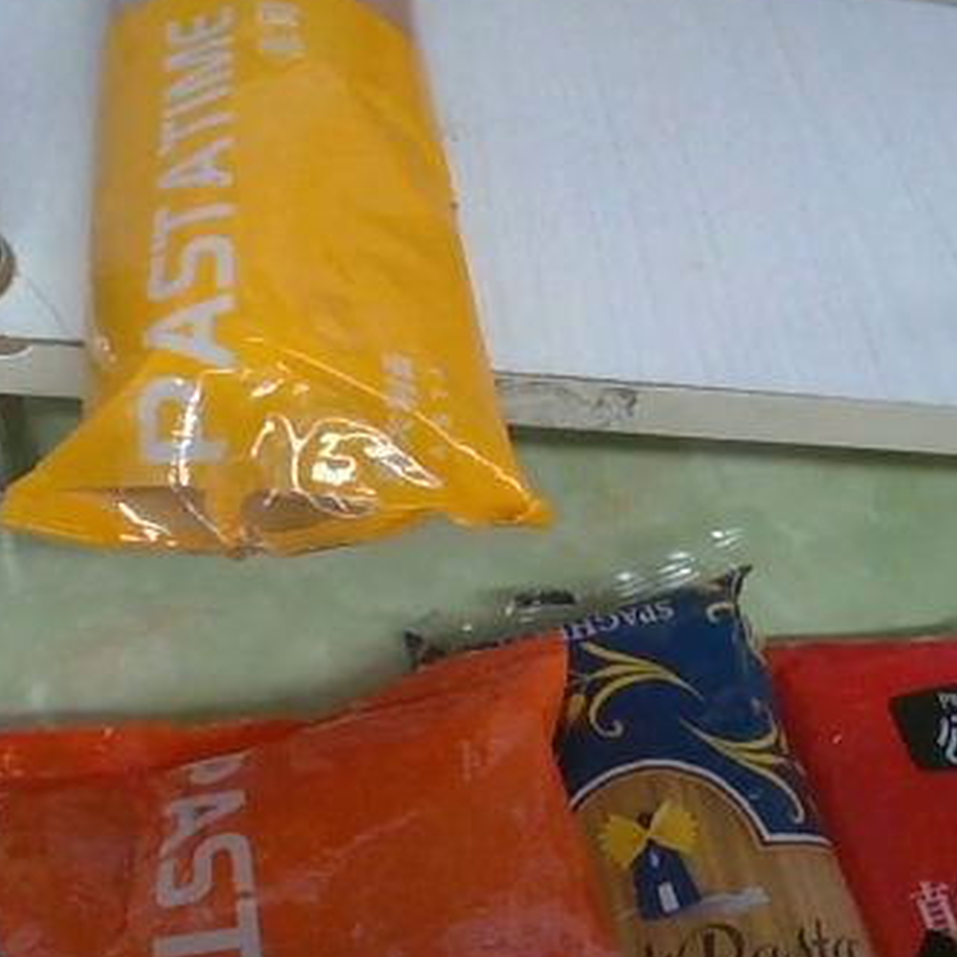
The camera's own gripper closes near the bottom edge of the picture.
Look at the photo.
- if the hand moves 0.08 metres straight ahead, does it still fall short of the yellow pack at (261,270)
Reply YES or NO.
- YES
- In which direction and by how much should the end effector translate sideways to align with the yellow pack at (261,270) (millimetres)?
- 37 millimetres to the left
